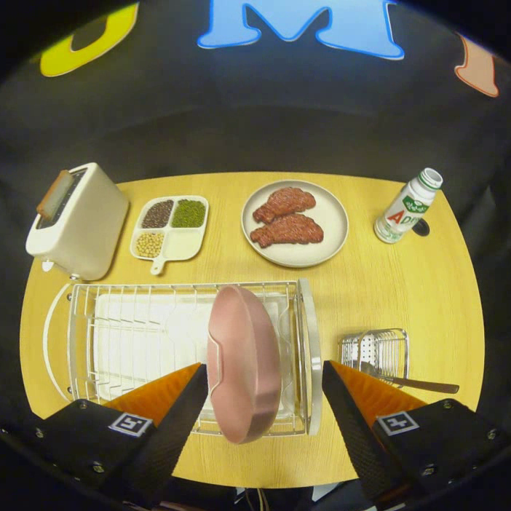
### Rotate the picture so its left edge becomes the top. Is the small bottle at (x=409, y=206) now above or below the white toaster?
Below

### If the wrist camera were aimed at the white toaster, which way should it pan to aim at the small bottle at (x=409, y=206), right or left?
Right

